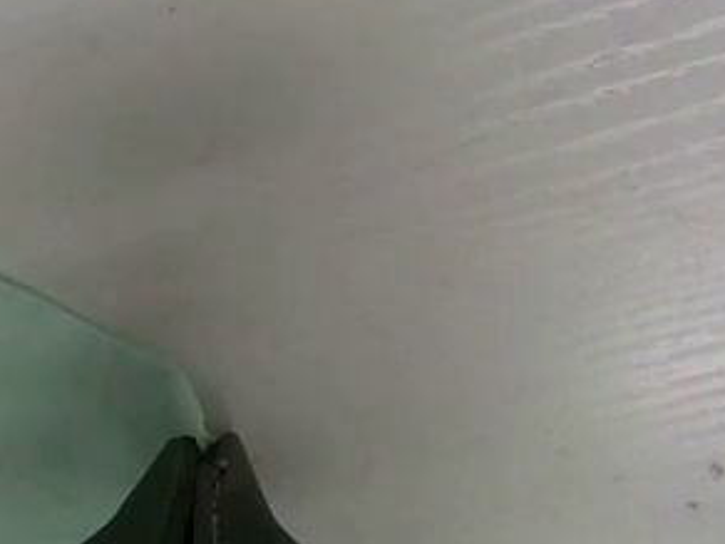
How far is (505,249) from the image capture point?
0.132 metres

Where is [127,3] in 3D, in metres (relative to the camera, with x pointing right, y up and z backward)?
(-0.029, 0.034, -0.122)

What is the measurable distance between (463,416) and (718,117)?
5.0cm

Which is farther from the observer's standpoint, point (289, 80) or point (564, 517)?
point (564, 517)

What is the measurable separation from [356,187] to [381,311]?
18mm

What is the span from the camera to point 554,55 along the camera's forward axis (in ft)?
0.409

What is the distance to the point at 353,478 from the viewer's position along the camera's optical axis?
5.64 inches

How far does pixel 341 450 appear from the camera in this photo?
142 mm

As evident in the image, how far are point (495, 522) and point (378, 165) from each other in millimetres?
56

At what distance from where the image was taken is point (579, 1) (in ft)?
0.402

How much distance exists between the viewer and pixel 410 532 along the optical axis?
0.146 m

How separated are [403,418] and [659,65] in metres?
0.056

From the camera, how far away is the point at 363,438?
141 millimetres

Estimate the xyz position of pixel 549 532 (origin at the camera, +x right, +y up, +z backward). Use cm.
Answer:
(2.7, -3.8, -14.6)

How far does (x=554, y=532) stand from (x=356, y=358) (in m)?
0.040

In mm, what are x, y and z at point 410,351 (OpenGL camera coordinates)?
(6, -11, -137)

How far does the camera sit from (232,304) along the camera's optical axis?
0.442ft

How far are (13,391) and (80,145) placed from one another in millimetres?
38

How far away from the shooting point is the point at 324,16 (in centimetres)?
12.3
